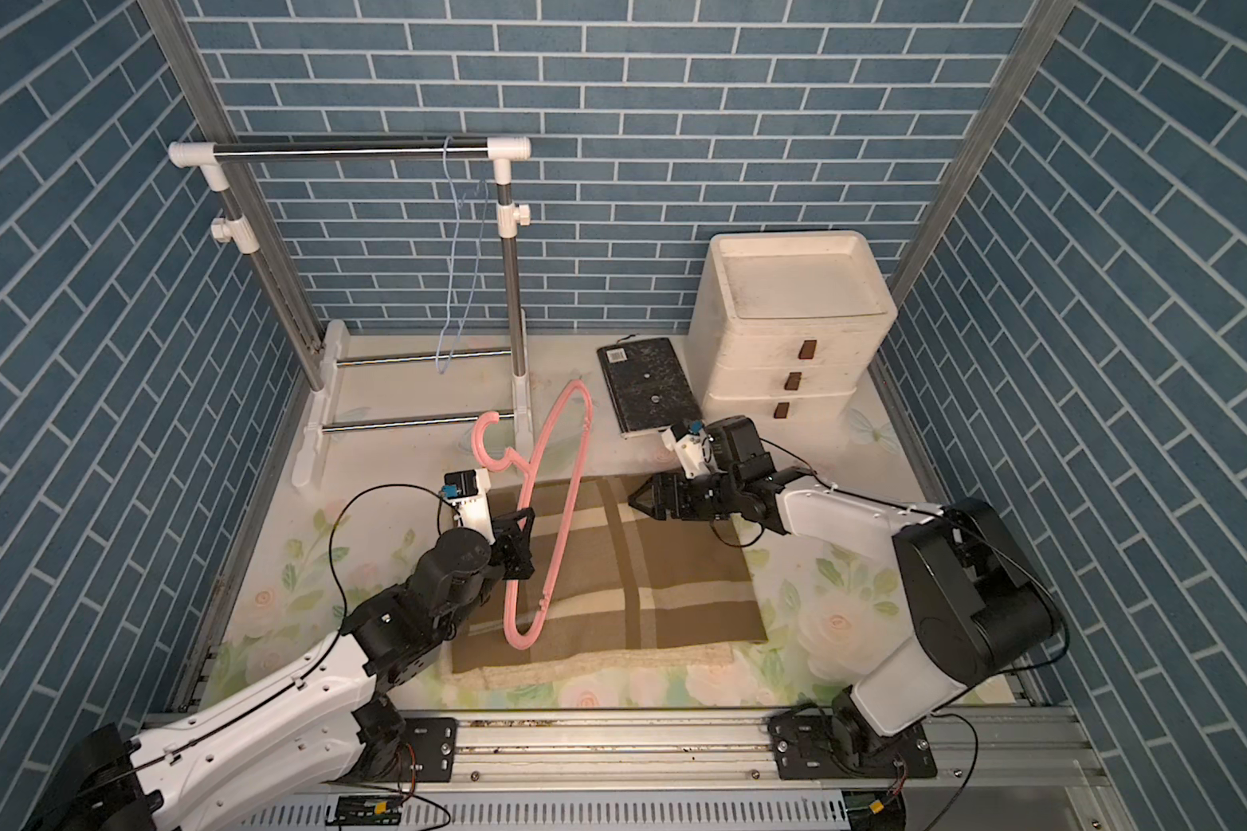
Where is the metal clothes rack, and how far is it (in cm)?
(323, 357), 113.2 cm
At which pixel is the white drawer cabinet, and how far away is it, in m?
(787, 326), 0.904 m
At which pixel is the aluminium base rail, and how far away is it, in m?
(479, 782), 0.732 m
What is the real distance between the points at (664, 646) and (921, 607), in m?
0.404
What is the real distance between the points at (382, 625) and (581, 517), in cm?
40.2
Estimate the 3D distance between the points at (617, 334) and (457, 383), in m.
0.354
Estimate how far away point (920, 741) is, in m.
0.756
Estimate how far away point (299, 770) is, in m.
0.568
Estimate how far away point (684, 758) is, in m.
0.757
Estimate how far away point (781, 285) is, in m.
0.982
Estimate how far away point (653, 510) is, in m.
0.826
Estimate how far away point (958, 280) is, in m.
1.003
